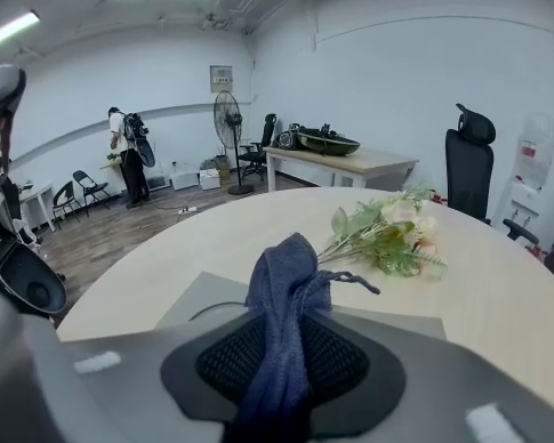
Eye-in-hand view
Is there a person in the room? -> Yes, someone is standing near the far wall on the left.
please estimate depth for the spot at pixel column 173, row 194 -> The camera is separated from the spot at pixel column 173, row 194 by 2.76 metres.
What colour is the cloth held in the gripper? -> Dark blue
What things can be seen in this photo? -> A gripper, cloth, flowers, tables, chairs, a standing fan, a water dispenser, boxes and a person
